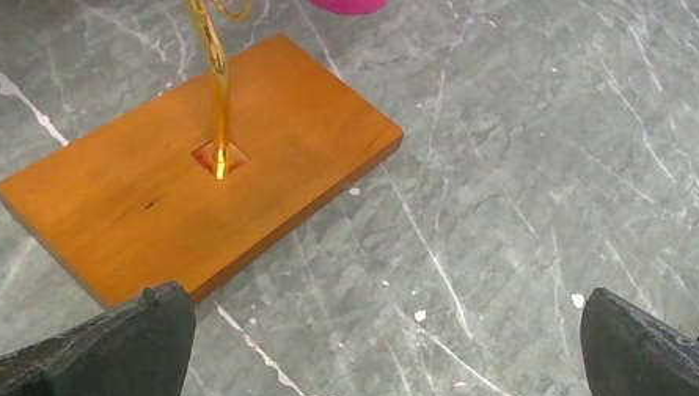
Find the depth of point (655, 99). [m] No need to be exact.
Around 0.55 meters.

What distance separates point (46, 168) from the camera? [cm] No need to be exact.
It's about 39 centimeters away.

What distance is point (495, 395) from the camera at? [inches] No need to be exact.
Point (495, 395) sits about 15 inches away.

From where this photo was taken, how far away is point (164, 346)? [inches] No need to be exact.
About 5 inches from the camera.

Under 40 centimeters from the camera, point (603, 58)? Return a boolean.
False

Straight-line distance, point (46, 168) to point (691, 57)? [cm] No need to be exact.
Best guess: 53 centimeters.

